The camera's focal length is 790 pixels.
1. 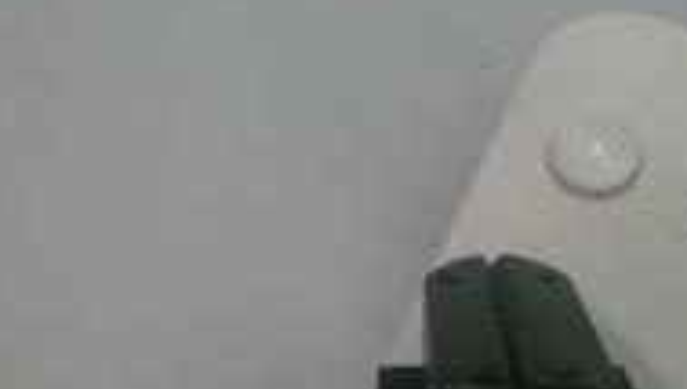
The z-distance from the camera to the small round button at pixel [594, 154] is 126 mm.
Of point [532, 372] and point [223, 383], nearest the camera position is point [532, 372].
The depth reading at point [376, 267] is 159 mm.
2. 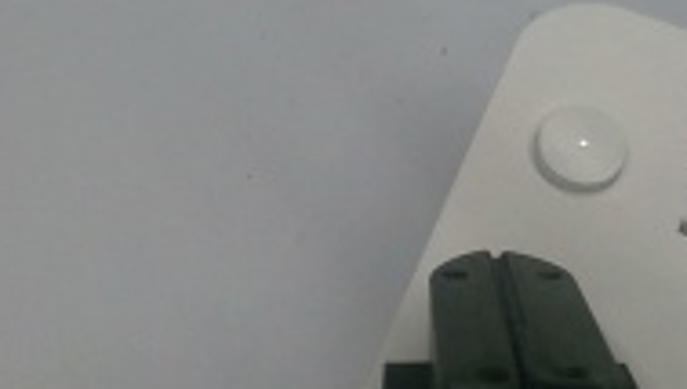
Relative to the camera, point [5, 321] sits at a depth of 146 mm.
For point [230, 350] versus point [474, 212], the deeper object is point [230, 350].
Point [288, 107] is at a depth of 168 mm.
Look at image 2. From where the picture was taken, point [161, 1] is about 180 mm away.
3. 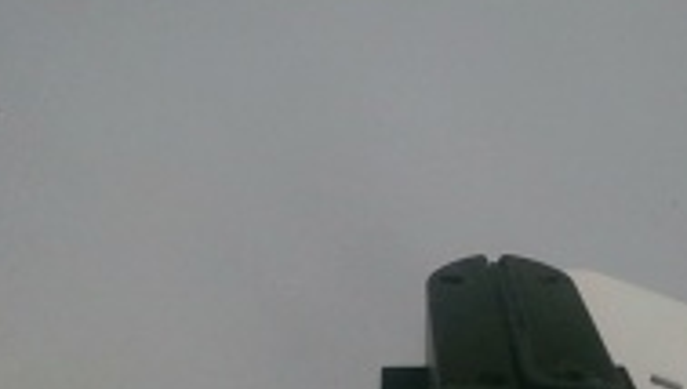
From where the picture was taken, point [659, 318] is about 191 mm away.
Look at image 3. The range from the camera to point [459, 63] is 299 mm.
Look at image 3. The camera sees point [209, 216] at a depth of 253 mm.
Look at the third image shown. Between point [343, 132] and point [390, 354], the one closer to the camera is point [390, 354].
